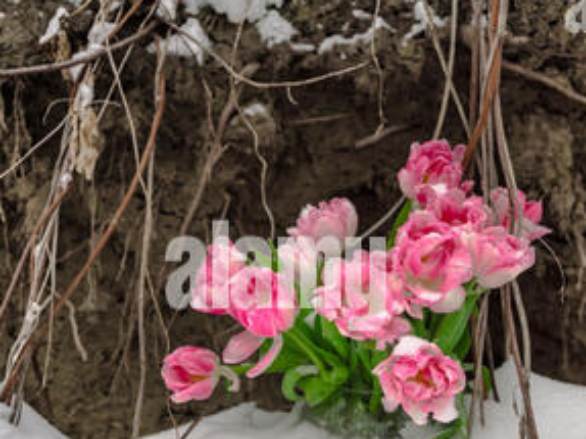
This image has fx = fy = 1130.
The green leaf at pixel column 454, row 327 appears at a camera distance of 35.8 inches.
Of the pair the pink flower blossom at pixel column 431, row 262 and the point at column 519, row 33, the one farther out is the point at column 519, row 33.
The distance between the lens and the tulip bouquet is 33.3 inches.
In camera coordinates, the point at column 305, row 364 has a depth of 36.8 inches.
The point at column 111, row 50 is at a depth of 37.5 inches.
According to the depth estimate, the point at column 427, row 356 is 33.0 inches from the camera.
